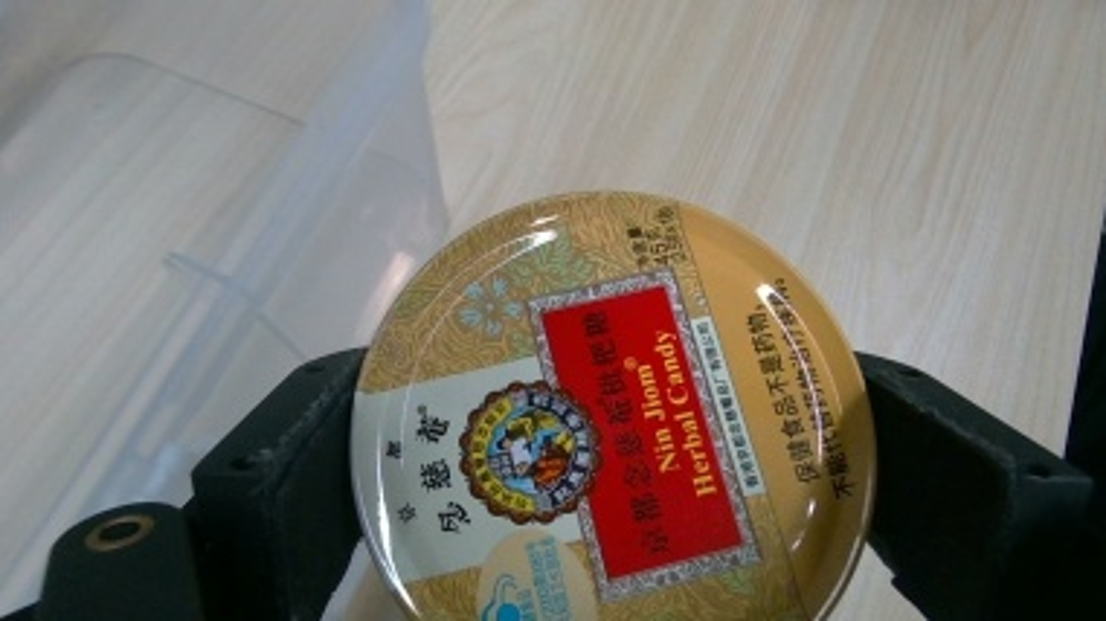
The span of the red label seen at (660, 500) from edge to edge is 1.4 cm.
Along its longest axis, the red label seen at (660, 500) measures 3.4 cm.
